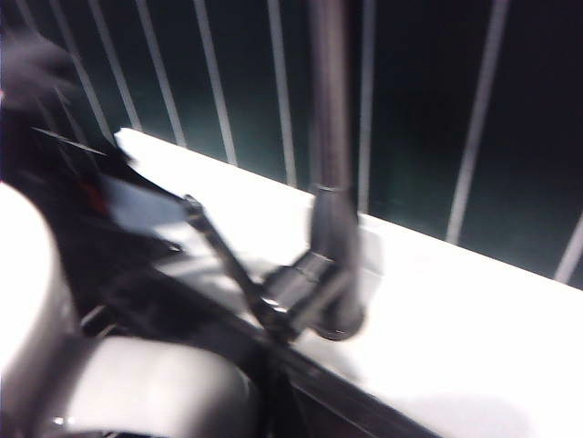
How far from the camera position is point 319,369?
0.32m

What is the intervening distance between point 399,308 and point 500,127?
171mm

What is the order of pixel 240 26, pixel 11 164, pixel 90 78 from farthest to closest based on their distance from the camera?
1. pixel 90 78
2. pixel 240 26
3. pixel 11 164

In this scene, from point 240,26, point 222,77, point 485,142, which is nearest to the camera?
point 485,142

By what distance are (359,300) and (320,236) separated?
83mm

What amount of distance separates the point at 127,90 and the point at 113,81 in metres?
0.02

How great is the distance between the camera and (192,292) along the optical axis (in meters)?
0.38

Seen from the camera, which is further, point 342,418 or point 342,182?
point 342,418

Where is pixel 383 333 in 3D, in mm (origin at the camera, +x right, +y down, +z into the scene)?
(72, 95, 342)

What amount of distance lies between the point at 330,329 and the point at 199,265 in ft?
0.49

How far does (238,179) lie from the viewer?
41.7 centimetres

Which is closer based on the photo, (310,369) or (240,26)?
(310,369)

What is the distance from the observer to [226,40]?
364 millimetres

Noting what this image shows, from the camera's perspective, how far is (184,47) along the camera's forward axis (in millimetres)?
401

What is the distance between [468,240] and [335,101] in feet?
0.57

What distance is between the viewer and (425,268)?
350mm

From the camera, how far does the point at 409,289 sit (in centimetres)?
37.5

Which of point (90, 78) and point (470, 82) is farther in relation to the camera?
point (90, 78)

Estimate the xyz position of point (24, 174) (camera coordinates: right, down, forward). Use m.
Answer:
(-0.164, -0.026, 0.251)

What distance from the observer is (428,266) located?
347 millimetres

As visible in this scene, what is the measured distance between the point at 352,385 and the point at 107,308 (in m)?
0.23

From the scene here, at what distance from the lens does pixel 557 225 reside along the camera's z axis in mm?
276

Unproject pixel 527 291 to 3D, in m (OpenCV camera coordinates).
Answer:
(0.168, 0.054, 0.303)
